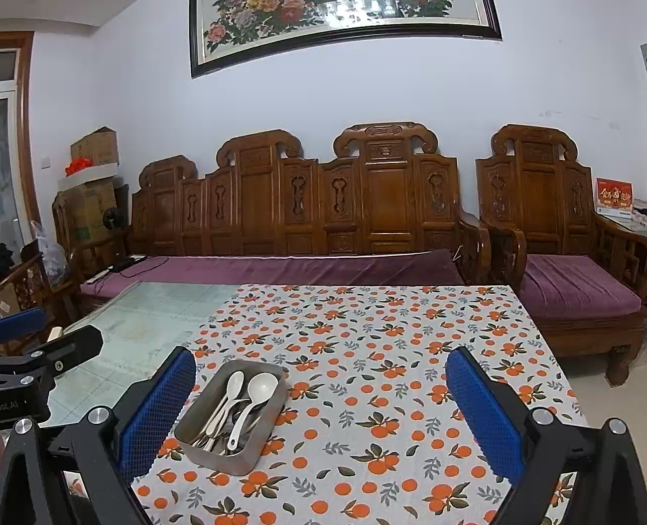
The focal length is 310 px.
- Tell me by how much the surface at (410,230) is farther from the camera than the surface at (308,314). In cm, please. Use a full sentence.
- The surface at (410,230) is more remote from the camera than the surface at (308,314) by 66.7 cm.
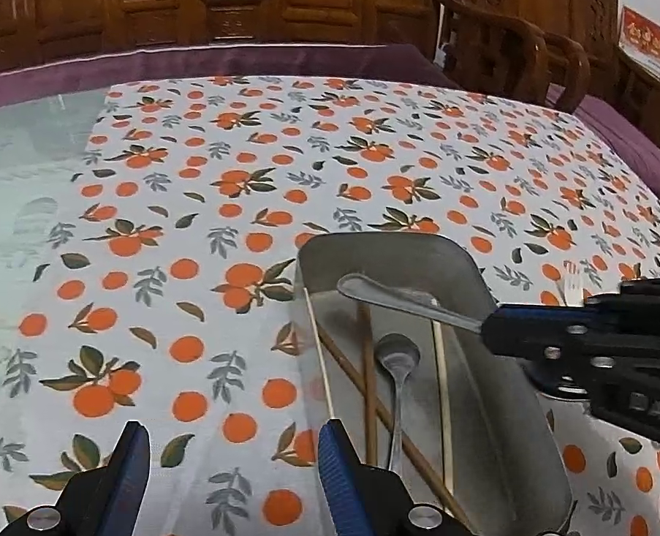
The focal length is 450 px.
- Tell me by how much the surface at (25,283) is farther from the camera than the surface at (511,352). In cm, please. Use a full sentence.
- The surface at (25,283) is more remote from the camera than the surface at (511,352) by 11.1 cm.
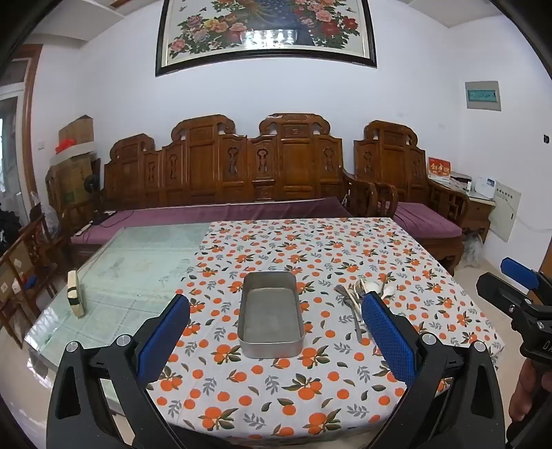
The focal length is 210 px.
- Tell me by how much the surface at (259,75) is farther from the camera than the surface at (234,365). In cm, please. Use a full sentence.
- The surface at (259,75) is more remote from the camera than the surface at (234,365) by 93.2 cm.
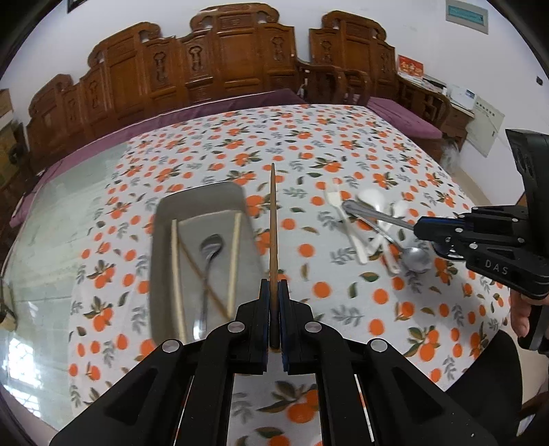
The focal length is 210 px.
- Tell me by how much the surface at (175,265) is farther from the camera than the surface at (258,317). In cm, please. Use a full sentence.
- The surface at (175,265) is more remote from the camera than the surface at (258,317) by 16.3 cm.
